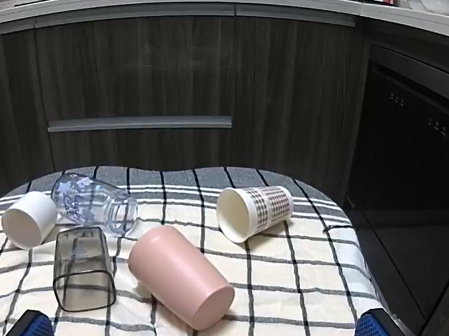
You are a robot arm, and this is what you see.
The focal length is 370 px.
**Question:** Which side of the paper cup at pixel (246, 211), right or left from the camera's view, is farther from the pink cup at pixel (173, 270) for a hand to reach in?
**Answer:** right

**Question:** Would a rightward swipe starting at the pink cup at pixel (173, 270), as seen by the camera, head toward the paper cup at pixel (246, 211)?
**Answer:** yes

